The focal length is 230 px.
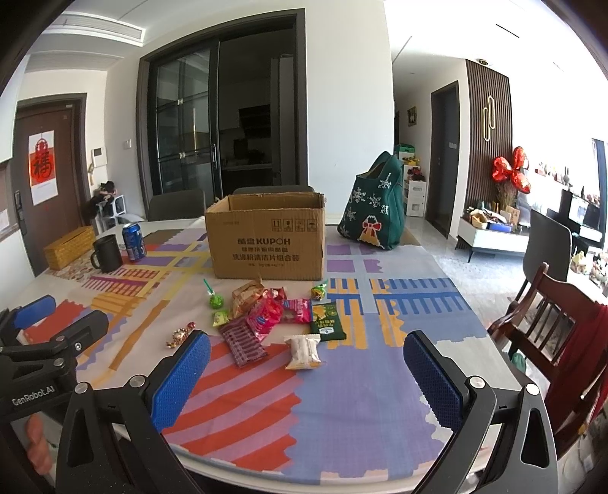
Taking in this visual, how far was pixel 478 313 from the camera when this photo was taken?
1.351 m

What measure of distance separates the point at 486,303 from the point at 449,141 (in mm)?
2398

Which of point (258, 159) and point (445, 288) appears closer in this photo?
point (445, 288)

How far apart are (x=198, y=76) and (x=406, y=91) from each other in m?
3.643

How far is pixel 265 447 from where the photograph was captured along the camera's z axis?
0.176 meters

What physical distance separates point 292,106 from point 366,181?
4.350ft

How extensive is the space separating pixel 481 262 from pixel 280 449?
2694 millimetres

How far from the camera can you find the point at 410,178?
10.743ft

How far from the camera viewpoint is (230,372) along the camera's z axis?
0.264m

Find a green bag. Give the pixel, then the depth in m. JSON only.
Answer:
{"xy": [374, 209], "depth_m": 0.557}

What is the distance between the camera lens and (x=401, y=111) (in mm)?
3744

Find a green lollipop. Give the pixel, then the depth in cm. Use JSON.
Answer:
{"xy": [215, 298], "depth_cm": 37.6}

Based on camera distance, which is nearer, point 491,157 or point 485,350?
point 485,350

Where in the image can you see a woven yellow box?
(68, 247)

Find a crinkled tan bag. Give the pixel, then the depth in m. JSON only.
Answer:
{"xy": [247, 295], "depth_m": 0.358}

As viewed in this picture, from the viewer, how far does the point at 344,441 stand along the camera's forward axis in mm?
183

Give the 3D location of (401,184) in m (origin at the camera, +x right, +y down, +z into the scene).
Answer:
(0.260, -0.213, 0.588)

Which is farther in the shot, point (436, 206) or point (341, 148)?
point (436, 206)

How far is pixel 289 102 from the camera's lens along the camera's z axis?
1449mm

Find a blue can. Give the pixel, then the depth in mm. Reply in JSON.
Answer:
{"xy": [134, 236], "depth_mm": 533}

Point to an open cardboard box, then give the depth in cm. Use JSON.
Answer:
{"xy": [268, 238], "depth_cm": 42.2}

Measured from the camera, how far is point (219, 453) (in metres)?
0.164

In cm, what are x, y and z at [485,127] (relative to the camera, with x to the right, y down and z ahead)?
(190.2, -143.6, 163.5)
